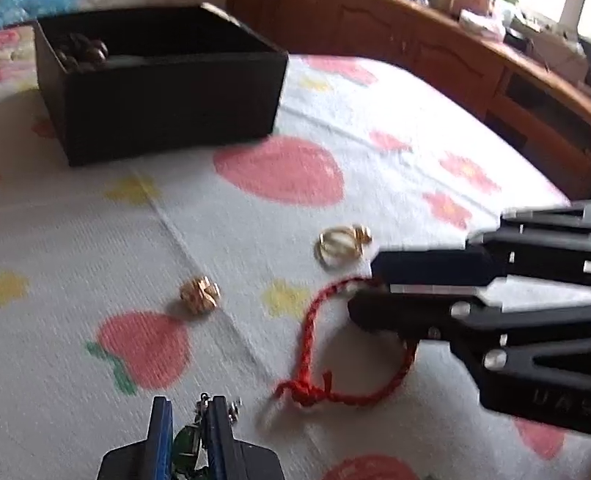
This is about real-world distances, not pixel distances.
Pixel [71, 96] and pixel [71, 327] are 4 inches apart.
The distance between the lens and pixel [71, 327] is 6 inches.
The depth at pixel [467, 126] is 16 inches.
The depth of pixel [376, 15] is 59 inches.
